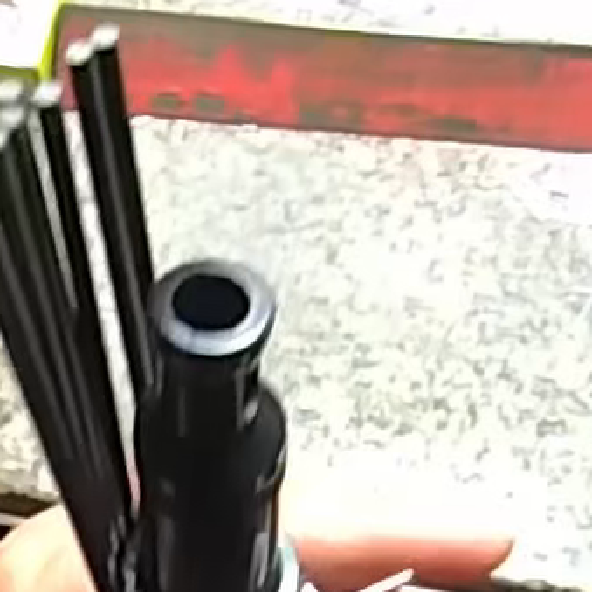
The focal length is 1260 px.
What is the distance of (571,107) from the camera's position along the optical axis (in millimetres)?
445

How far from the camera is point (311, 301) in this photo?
409 mm

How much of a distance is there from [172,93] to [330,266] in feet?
0.286

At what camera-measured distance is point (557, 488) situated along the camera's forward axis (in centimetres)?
37.9

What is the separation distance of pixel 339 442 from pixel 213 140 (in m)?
0.122

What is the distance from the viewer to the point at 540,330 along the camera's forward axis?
40.8cm

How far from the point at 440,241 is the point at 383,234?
19 millimetres

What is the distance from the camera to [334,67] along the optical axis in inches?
17.42

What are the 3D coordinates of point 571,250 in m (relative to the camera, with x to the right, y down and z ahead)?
(0.091, -0.015, 0.427)

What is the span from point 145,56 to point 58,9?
0.035 m

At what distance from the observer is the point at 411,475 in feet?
1.240

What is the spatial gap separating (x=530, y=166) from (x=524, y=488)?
0.121m

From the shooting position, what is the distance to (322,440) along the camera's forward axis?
38.3 cm

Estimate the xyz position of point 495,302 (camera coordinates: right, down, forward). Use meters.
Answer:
(0.064, 0.002, 0.413)

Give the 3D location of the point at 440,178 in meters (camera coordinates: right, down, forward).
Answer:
(0.049, -0.040, 0.439)

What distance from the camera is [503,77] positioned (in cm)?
44.1

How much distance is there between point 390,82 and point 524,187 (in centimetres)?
5.9

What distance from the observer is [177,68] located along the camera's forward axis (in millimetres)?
442
